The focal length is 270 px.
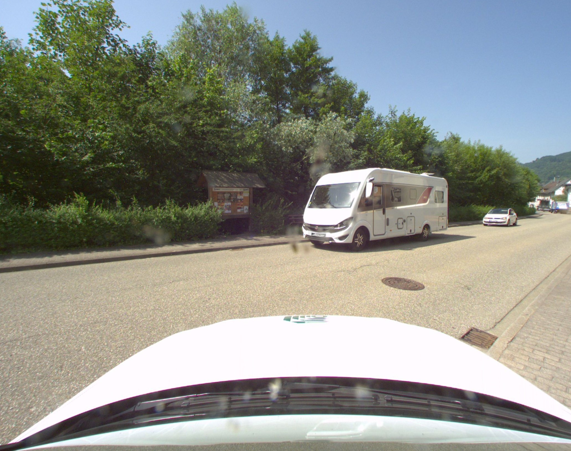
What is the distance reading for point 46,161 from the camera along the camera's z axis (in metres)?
8.46

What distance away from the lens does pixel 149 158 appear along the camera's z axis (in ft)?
36.3

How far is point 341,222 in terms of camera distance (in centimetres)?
863

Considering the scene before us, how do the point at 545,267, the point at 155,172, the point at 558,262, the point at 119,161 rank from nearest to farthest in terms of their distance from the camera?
1. the point at 545,267
2. the point at 558,262
3. the point at 119,161
4. the point at 155,172

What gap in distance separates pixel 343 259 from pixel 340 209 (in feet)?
7.50

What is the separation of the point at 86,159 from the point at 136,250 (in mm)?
3330

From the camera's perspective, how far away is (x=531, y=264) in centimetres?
714

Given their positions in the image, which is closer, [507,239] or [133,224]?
[133,224]

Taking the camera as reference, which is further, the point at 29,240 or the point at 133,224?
the point at 133,224

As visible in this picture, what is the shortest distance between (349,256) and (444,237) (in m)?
7.53

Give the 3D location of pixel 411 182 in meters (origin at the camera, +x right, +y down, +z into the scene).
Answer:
(4.89, -1.64, 10.02)

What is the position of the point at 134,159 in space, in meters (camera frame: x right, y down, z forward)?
(-5.65, -2.46, 10.39)

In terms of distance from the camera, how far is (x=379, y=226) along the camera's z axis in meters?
8.89

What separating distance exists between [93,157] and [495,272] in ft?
39.6

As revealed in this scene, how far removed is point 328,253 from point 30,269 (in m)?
6.95

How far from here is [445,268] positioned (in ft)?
21.0

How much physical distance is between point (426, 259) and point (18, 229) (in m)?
10.5

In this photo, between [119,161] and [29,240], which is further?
[119,161]

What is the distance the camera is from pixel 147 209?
9.21 meters

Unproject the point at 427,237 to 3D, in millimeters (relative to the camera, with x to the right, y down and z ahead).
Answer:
(6054, 498, 11073)

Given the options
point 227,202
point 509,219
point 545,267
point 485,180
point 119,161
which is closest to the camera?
point 545,267

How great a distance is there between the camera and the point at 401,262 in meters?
6.90

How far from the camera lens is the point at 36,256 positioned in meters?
6.94
